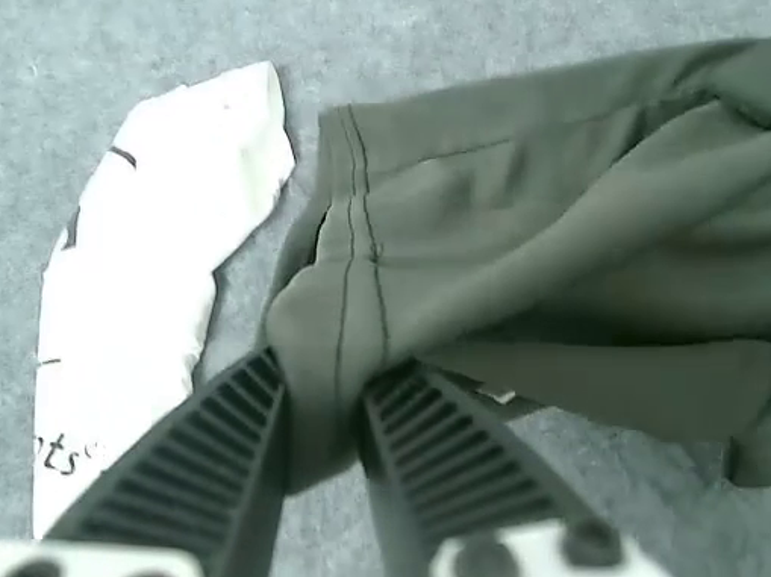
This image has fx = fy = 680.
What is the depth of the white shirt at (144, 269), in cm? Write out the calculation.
Actual size ≈ 23.8 cm
Edges: (32, 513), (237, 68)
Size in pixels = √((237 - 32)² + (513 - 68)²) = 490 px
Depth = focal length × actual size / size in pixels = 680 × 23.8 / 490 = 33.0 cm
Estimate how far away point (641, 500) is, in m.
0.292
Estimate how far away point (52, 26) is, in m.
0.442
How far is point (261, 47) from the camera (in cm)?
40.9
